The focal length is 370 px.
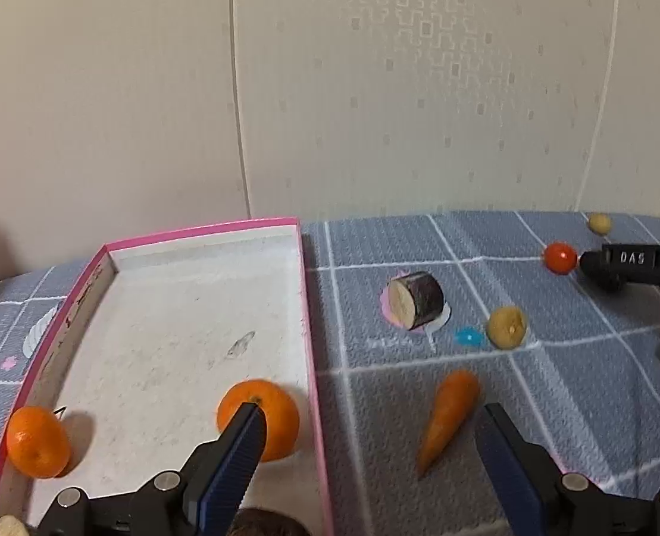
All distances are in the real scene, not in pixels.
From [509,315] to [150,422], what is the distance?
0.727ft

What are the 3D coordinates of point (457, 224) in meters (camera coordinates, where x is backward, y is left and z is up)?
(-0.341, -0.123, 0.044)

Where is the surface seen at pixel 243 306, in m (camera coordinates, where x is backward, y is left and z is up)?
(-0.254, 0.062, -0.026)

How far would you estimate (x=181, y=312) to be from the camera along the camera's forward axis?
0.252 meters

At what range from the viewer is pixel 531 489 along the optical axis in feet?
0.200

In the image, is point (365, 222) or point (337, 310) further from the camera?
point (365, 222)

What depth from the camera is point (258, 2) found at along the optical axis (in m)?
0.243

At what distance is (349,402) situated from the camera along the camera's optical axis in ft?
0.614

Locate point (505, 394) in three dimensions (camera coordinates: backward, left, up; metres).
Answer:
(-0.182, -0.099, -0.071)

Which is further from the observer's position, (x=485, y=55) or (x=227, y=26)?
(x=485, y=55)

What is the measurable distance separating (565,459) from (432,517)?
0.080m

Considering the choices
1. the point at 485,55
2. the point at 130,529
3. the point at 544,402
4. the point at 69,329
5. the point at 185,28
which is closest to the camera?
the point at 130,529

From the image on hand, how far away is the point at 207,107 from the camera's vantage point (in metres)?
0.290

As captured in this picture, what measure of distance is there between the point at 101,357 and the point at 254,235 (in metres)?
0.156

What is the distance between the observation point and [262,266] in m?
0.293

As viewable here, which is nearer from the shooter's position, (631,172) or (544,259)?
(544,259)

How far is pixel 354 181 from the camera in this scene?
1.137 ft

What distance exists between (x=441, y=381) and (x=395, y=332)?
4.6 cm

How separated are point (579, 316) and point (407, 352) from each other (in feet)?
0.470

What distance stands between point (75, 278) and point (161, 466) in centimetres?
24.4

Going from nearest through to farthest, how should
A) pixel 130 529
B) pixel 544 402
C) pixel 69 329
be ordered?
pixel 130 529
pixel 544 402
pixel 69 329

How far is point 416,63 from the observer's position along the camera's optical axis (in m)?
0.285

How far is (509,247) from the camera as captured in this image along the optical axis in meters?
0.310
